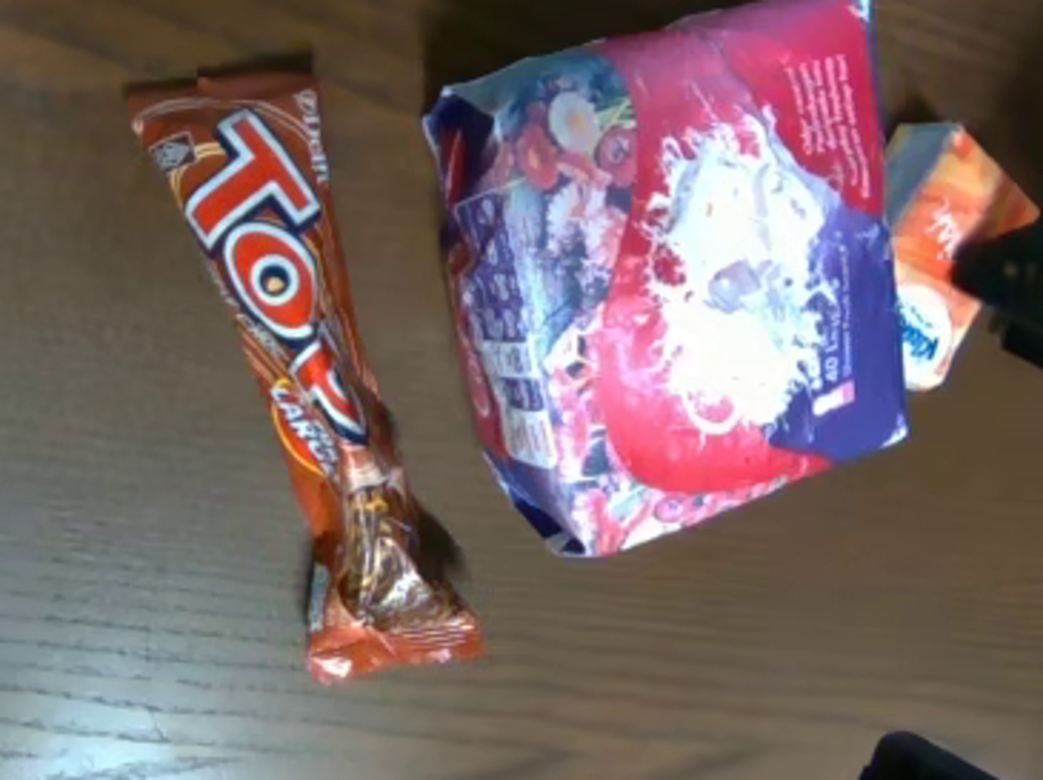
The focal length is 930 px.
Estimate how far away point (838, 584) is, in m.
0.351
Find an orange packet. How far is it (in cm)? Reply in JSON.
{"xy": [227, 130], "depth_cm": 23.4}
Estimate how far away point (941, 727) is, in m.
0.382
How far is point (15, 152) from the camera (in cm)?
24.0
